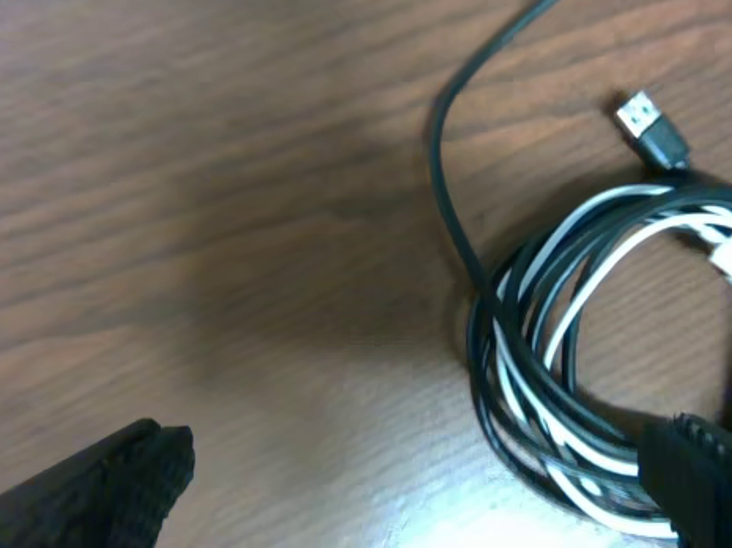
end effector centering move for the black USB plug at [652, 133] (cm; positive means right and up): [8.7, 3.4]
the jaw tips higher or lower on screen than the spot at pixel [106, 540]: higher
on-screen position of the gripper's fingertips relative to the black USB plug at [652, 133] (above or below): below
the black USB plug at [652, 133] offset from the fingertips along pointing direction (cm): 11.8
